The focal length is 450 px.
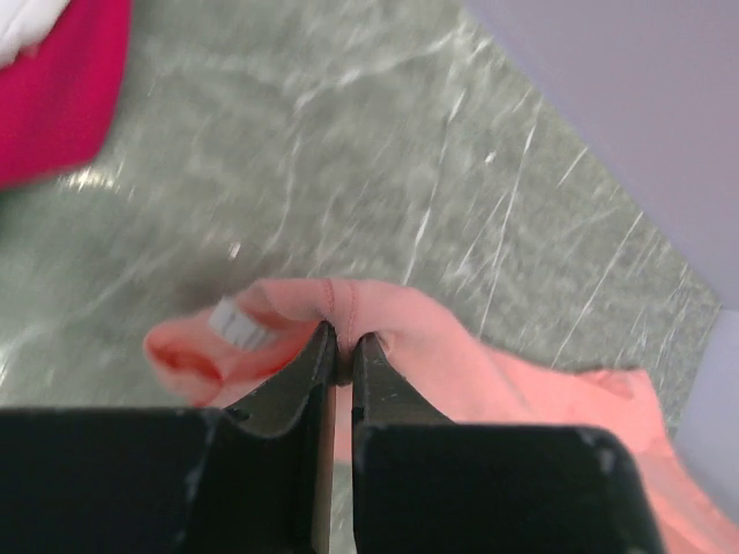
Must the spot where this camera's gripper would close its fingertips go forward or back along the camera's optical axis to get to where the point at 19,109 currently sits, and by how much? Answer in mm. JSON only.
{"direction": "forward", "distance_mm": 39}

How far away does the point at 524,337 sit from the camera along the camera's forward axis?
19.21 inches

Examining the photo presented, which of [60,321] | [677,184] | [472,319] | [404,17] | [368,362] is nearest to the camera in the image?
[368,362]

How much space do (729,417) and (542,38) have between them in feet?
2.25

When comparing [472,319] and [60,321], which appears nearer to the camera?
[60,321]

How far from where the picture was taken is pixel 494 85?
41.4 cm

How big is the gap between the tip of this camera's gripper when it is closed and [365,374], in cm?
5.1

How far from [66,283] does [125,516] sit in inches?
11.06

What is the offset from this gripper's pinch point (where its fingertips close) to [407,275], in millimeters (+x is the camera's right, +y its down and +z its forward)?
(40, -22, 242)

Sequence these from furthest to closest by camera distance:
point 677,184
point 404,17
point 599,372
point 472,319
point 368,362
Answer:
point 599,372 → point 677,184 → point 472,319 → point 404,17 → point 368,362

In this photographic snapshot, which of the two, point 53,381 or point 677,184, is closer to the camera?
point 53,381

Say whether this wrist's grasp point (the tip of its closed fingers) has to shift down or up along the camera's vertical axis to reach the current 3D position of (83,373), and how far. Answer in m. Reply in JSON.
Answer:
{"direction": "down", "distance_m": 0.039}

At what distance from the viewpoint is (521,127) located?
0.44 metres

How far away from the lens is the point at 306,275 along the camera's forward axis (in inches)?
13.42

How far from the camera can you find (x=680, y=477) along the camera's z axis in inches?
21.64

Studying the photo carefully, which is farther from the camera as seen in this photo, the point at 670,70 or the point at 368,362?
the point at 670,70

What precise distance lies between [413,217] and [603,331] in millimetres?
339

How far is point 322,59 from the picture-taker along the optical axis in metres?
0.32

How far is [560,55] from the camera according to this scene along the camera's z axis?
39.8 centimetres

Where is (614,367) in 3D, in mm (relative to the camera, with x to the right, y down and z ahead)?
(329, 117, 597)

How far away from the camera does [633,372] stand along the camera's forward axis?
591mm

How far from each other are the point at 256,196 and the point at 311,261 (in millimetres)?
62

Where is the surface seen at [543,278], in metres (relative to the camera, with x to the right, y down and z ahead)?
(0.191, -0.001, 0.491)

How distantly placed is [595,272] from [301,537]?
0.55 metres

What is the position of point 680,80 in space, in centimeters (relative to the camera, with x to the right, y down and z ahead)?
(25.7, -16.4, 36.8)

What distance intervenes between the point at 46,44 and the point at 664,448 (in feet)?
2.26

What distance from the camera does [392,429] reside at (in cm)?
3.3
